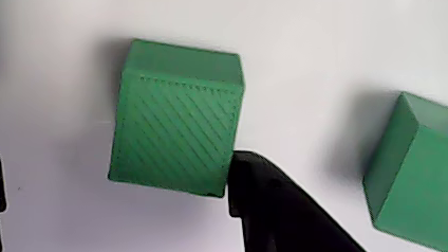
Query: For a two-finger grasp, how wide is the green cube at pixel (180, 100)? No need to be exact.
Result: approx. 19 millimetres
